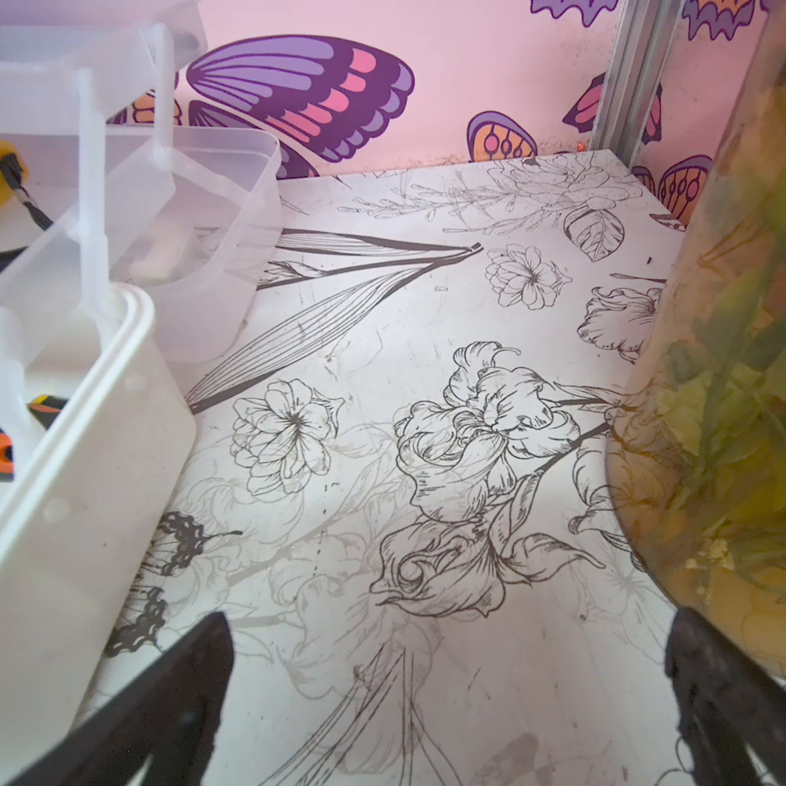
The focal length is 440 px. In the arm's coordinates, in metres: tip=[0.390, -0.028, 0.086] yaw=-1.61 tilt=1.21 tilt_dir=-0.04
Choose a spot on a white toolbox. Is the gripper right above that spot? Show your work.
White toolbox: at (57, 531)
Where the gripper would land: (450, 707)
Error right in the image: about -0.116 m
Error up in the image: about 0.029 m
Image right, in the arm's axes = (cos(yaw), sin(yaw)) = (cos(-1.61), sin(-1.61)) = (-0.039, -0.999)
Image up, in the arm's axes = (-sin(yaw), cos(yaw)) = (0.999, -0.039)
Move = error right * image right + error up * image up = -0.116 * (-0.039, -0.999) + 0.029 * (0.999, -0.039) = (0.033, 0.115) m
Goal = tip + move = (0.390, -0.028) + (0.033, 0.115) = (0.423, 0.087) m
Length of the move = sqrt(0.033^2 + 0.115^2) = 0.120 m
Lined up (within 0.02 m)? 0.120 >= 0.02, so no
